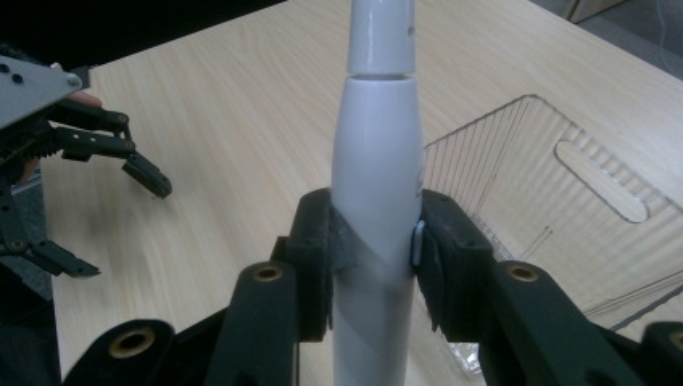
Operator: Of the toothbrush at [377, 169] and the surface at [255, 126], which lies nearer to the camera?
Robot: toothbrush at [377, 169]
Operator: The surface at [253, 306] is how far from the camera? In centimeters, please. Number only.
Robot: 6.1
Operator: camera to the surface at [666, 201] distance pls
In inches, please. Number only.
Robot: 5.9
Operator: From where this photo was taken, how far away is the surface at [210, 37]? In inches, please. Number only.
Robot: 17.7
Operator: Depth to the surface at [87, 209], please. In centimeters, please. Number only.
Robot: 30.6
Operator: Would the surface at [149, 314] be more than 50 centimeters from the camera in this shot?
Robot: No.
